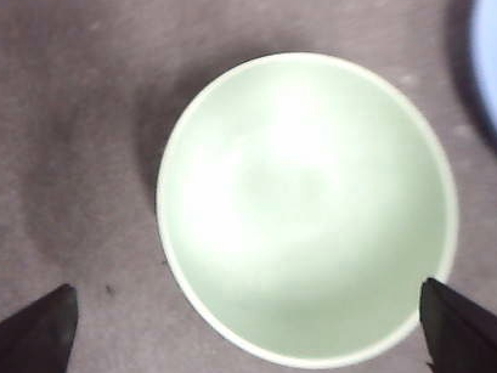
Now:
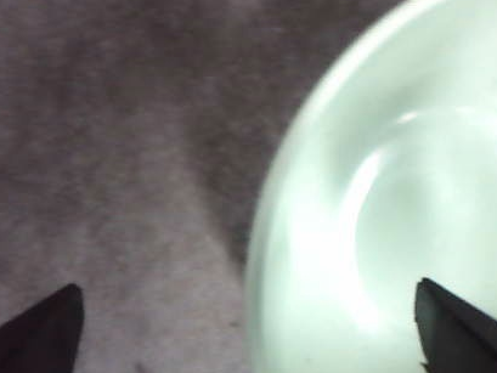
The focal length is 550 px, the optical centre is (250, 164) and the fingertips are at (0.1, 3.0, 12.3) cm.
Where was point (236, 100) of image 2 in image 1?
[161, 136]
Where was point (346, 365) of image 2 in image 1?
[224, 271]
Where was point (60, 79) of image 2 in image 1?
[65, 128]
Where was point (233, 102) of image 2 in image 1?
[159, 138]
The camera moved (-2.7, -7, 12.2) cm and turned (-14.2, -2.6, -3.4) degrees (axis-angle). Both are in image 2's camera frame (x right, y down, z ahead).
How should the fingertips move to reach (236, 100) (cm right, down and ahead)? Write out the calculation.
In image 1: (161, 136)
Lens distortion: small
Corrected for the turn = (161, 136) rotated by (14.2, 2.6, 3.4) degrees = (189, -9)
Disparity in y = -9 − 100 = -109 px
Pixels from centre = -9 − 164 = -173 px
Depth = (focal length × move down − pixels from centre × move ahead) ÷ disparity = (550 × (-7) − (-173) × 12.2) ÷ (-109) = (-3850 − (-2110.6)) ÷ (-109) = -1739.4 ÷ (-109) = 16.0 cm
Right of the camera = (x − centre x) × depth ÷ focal length = (236 − 250) × 16.0 ÷ 550 = -0.4 cm
Down from the camera = (y − centre y) × depth ÷ focal length = (100 − 164) × 16.0 ÷ 550 = -1.9 cm
Offset = (right, down, depth) − fingertips = (-0.4, -1.9, 16.0) − (0.1, 3.0, 12.3) = (-0.5, -4.9, 3.7) cm
Would closing now pinch that exact spot? no
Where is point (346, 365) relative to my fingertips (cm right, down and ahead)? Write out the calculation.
In image 1: (224, 271)
Lens distortion: small
Corrected for the turn = (224, 271) rotated by (14.2, 2.6, 3.4) degrees = (247, 132)
Disparity in y = 132 − 365 = -233 px
Pixels from centre = 132 − 164 = -32 px
Depth = (focal length × move down − pixels from centre × move ahead) ÷ disparity = (550 × (-7) − (-32) × 12.2) ÷ (-233) = (-3850 − (-390.4)) ÷ (-233) = -3459.6 ÷ (-233) = 14.8 cm
Right of the camera = (x − centre x) × depth ÷ focal length = (346 − 250) × 14.8 ÷ 550 = 2.6 cm
Down from the camera = (y − centre y) × depth ÷ focal length = (365 − 164) × 14.8 ÷ 550 = 5.4 cm
Offset = (right, down, depth) − fingertips = (2.6, 5.4, 14.8) − (0.1, 3.0, 12.3) = (2.5, 2.4, 2.5) cm
Would closing now pinch that exact spot? no
